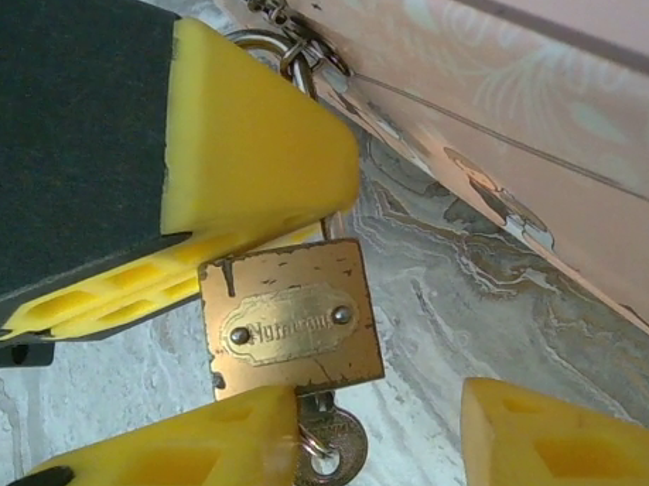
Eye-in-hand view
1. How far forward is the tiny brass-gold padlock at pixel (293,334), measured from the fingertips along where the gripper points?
0.006 m
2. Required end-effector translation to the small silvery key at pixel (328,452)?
left: 0.008 m; down: 0.006 m; back: 0.004 m
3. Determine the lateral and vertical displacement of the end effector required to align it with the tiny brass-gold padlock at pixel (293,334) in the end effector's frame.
left: 0.014 m; up: 0.011 m
